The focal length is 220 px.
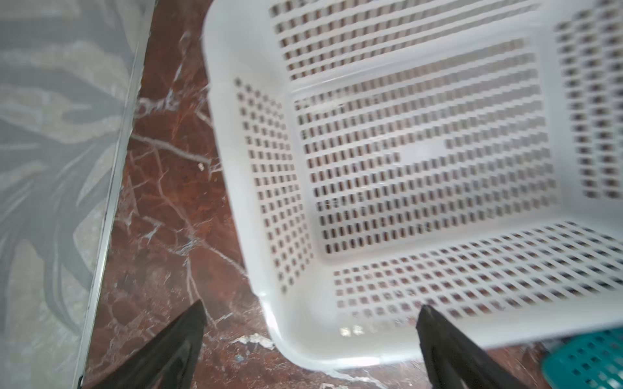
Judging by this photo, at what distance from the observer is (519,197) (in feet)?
0.793

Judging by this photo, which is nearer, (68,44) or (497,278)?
(497,278)

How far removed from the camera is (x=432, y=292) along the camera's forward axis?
0.629 feet

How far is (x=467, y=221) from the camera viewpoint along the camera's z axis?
0.810 feet

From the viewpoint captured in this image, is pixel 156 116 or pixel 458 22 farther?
pixel 156 116

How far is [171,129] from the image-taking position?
26.5 cm

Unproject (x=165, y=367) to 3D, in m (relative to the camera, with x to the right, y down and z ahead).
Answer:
(-0.047, 0.053, 0.071)

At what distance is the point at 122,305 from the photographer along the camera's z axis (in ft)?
0.930

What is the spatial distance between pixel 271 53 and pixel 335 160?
0.388 ft

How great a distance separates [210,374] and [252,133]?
29.4 centimetres

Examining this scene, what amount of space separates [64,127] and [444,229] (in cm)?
45.7

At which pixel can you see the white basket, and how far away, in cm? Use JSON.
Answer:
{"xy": [236, 66], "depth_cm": 16.8}

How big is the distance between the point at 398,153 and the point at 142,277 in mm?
347

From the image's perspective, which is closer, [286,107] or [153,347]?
[153,347]

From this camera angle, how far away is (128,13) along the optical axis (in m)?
0.290

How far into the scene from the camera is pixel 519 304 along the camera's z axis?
16.5 centimetres

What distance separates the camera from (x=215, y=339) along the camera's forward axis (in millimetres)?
277

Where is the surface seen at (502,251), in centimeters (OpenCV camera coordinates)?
(19.0, 5.4, 21.7)
